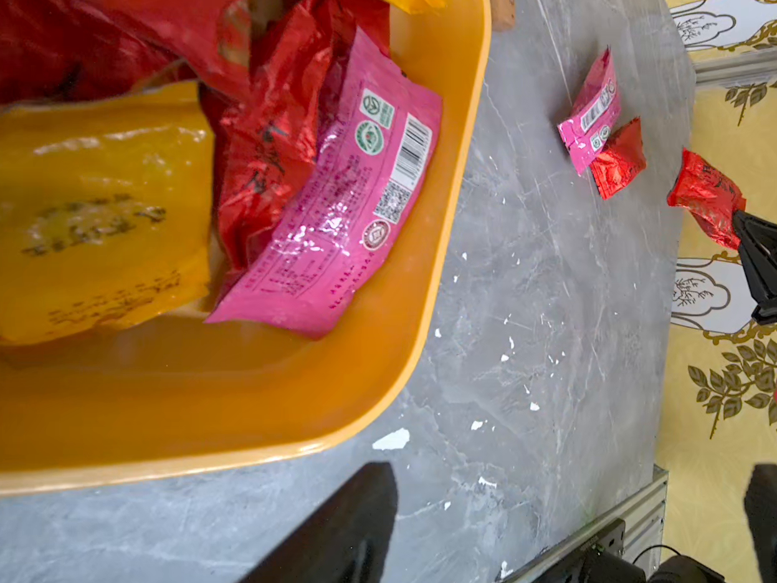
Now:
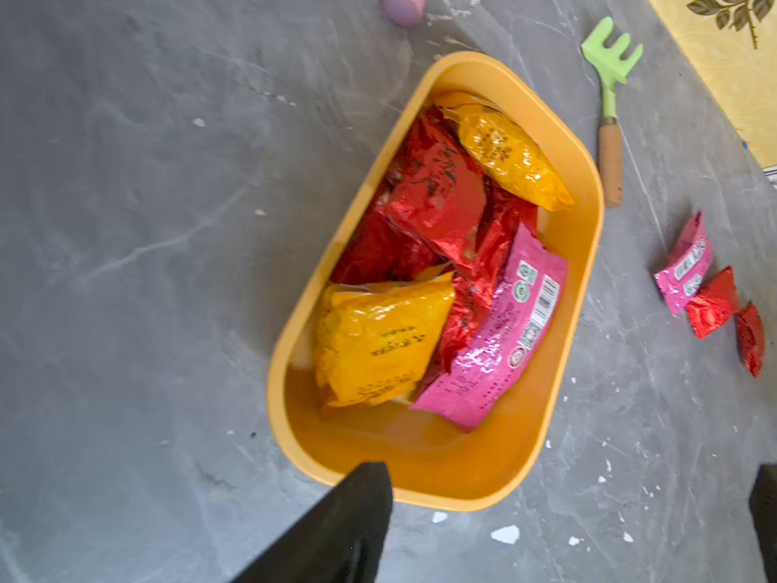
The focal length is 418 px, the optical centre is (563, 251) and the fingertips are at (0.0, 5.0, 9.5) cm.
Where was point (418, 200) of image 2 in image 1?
out of view
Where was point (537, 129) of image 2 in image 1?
out of view
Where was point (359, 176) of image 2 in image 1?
out of view
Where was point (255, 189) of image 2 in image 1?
out of view
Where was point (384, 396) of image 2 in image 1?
[140, 314]
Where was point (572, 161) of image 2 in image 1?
out of view
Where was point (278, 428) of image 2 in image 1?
out of view
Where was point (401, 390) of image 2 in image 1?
[177, 299]
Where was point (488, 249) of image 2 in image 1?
[292, 59]
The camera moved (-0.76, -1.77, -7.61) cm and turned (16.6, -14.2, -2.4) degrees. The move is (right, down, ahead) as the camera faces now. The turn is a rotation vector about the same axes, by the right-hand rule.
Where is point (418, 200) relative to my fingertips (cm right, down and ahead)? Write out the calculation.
Match in image 1: out of view, so can't triangulate
Estimated depth ≈ 20.8 cm
Right of the camera = (x - centre x) · depth / focal length = (418 - 563) · 20.8 / 418 = -7.2 cm
Down from the camera = (y - centre y) · depth / focal length = (200 - 251) · 20.8 / 418 = -2.5 cm
From the fingertips = (right, down, depth) - fingertips = (-7.2, -2.5, 20.8) - (0.0, 5.0, 9.5) = (-7.2, -7.5, 11.3) cm
Would closing now pinch that exact spot? no
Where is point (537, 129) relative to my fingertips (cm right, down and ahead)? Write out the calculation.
Match in image 1: out of view, so can't triangulate
Estimated depth ≈ 32.0 cm
Right of the camera ≈ -2.0 cm
Down from the camera ≈ -8.7 cm
From the fingertips = (right, down, depth) - fingertips = (-2.0, -8.7, 32.0) - (0.0, 5.0, 9.5) = (-2.0, -13.7, 22.5) cm
Would closing now pinch that exact spot? no
